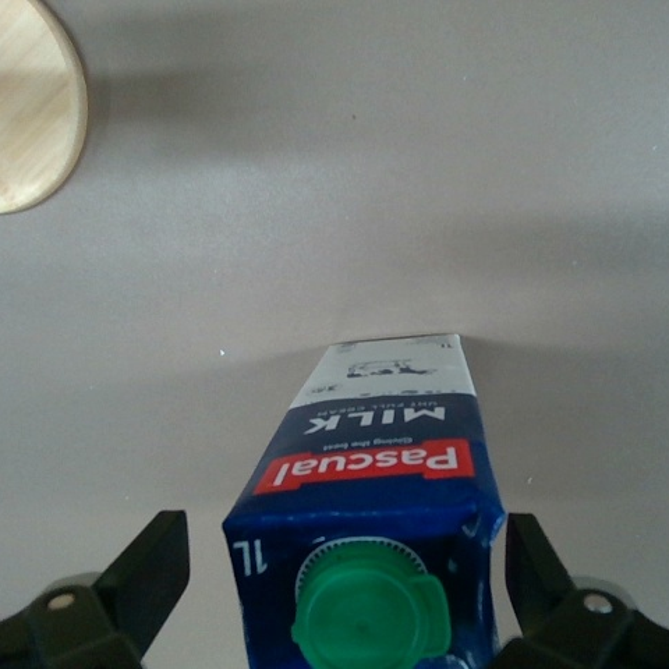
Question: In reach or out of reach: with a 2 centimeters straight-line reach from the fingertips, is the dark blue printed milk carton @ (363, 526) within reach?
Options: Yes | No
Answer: No

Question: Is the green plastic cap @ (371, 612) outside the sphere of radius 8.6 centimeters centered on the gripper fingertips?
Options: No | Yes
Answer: No

